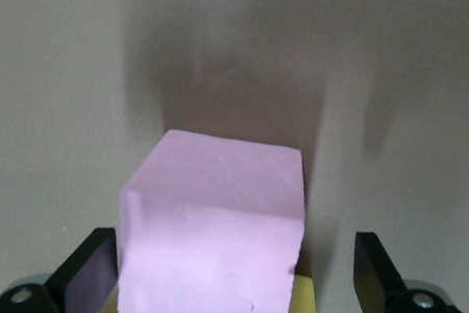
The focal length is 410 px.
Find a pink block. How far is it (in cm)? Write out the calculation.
Pixel: (213, 207)
Endpoints: (121, 226), (298, 253)
Size in the image = sqrt((298 - 121)^2 + (253 - 226)^2) = 179 px
Real size: about 6.2 cm
Distance from the camera = focal length * real size / size in the image = 410 * 6.2 / 179 = 14.2 cm
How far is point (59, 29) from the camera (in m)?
0.18
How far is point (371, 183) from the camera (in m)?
0.19
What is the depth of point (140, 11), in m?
0.18
